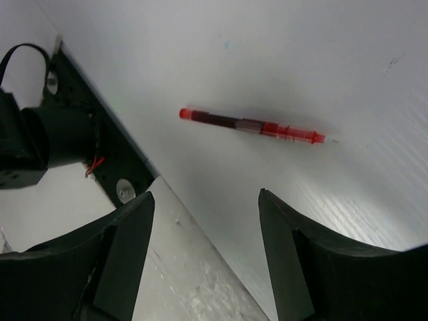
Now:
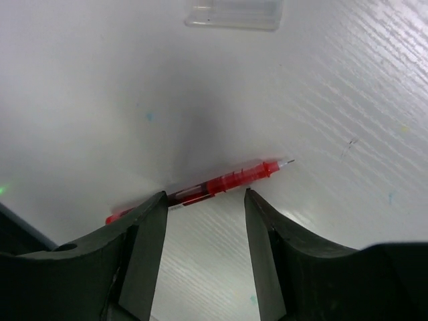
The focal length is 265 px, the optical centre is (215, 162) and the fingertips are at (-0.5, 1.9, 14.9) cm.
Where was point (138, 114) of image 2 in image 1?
[219, 42]
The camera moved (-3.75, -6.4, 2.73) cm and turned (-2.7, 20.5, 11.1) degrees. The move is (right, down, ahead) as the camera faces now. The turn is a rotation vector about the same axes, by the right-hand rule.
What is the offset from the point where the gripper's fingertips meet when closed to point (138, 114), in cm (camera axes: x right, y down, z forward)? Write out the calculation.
Same point in image 1: (219, 42)
Lens distortion: small
With the camera's turn undone = (219, 42) rotated by (2.7, -20.5, -11.1) degrees = (92, 28)
Parallax in y = 28 - 114 = -86 px
Pixels from centre = 28 - 162 = -134 px
Depth = (focal length · move down - pixels from centre · move ahead) / parallax = (265 · (-6.4) - (-134) · 2.73) / (-86) = (-1696 - (-365.82)) / (-86) = -1330.18 / (-86) = 15.5 cm
Right of the camera = (x - centre x) · depth / focal length = (138 - 215) · 15.5 / 265 = -4.5 cm
Down from the camera = (y - centre y) · depth / focal length = (114 - 162) · 15.5 / 265 = -2.8 cm
From the fingertips = (right, down, depth) - fingertips = (-4.5, -2.8, 15.5) - (-0.5, 1.9, 14.9) = (-4.0, -4.7, 0.6) cm
Between the fingers? no
